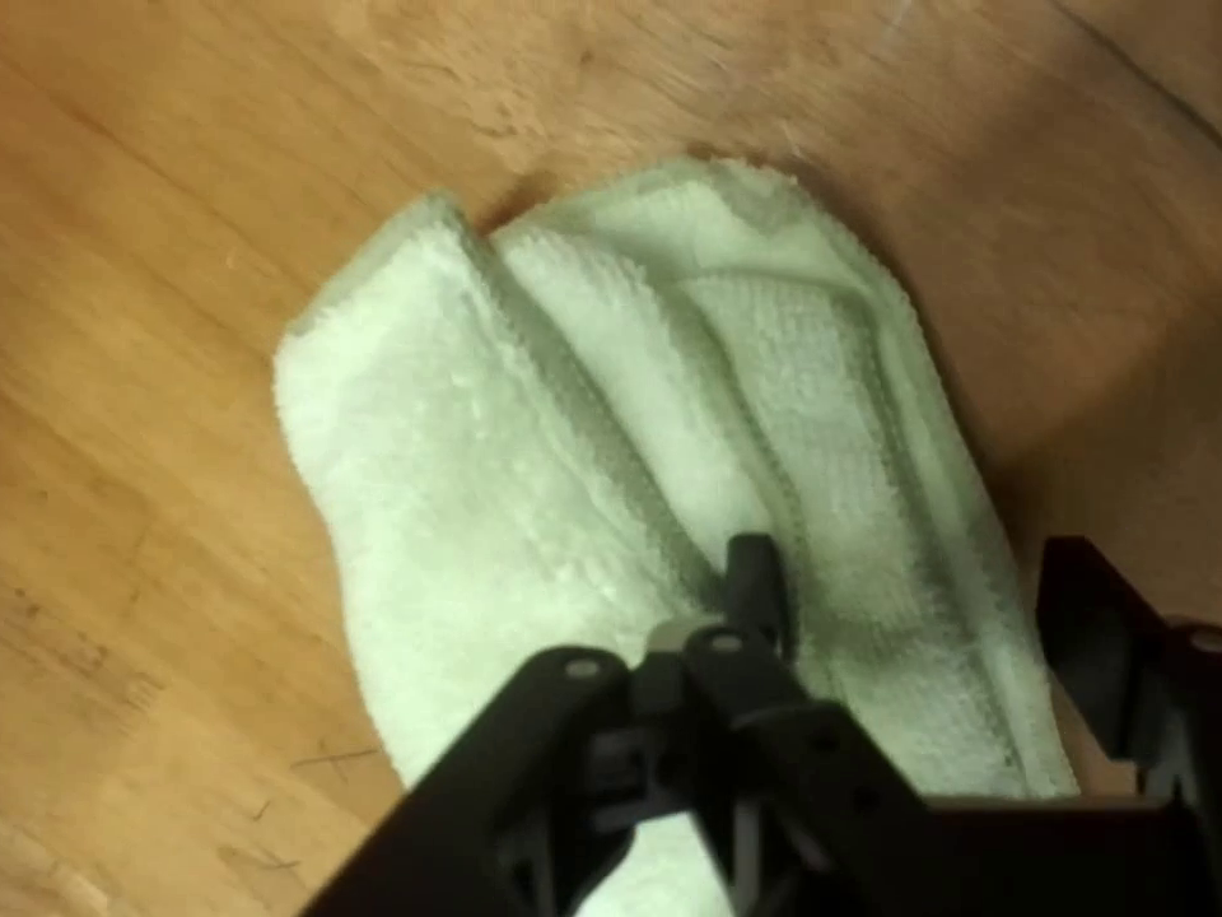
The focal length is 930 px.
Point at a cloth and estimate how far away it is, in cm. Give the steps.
Position in the image: (593, 390)
Opposite edges: (346, 616), (956, 432)
Apparent size = √((956 - 346)² + (616 - 432)²) = 637 px
Actual size ≈ 11.9 cm
Distance = focal length · actual size / apparent size = 930 · 11.9 / 637 = 17.4 cm
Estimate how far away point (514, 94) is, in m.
0.172
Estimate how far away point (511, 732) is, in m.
0.103
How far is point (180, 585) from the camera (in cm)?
21.7
